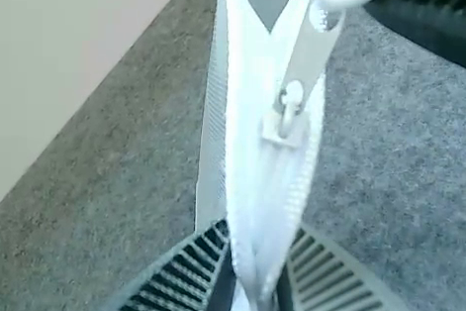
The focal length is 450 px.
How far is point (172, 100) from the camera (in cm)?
39.5
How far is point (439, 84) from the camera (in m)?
0.291
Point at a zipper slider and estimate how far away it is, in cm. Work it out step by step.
Position in the image: (287, 124)
Endpoints: (278, 144), (327, 14)
Size in pixels = √((327 - 278)² + (144 - 14)²) = 139 px
Physical size ≈ 3.4 cm
Depth = focal length × physical size / size in pixels = 450 × 3.4 / 139 = 11.0 cm
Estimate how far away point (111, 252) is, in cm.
33.9
